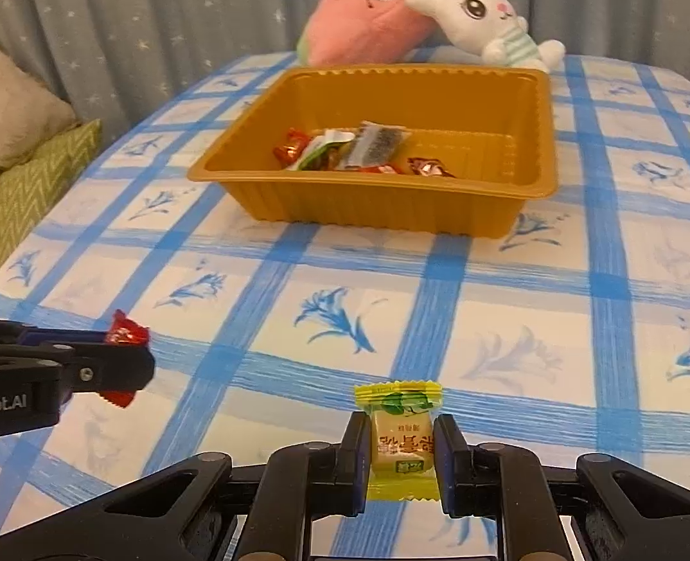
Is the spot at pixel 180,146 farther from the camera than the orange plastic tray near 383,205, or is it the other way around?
the spot at pixel 180,146

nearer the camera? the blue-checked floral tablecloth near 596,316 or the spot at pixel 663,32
the blue-checked floral tablecloth near 596,316

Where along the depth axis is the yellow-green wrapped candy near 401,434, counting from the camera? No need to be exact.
around 5 inches

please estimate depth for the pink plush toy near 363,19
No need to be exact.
around 21 inches

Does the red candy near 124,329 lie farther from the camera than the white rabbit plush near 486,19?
no

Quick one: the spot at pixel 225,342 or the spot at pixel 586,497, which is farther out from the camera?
the spot at pixel 225,342

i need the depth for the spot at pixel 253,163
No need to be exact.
around 16 inches

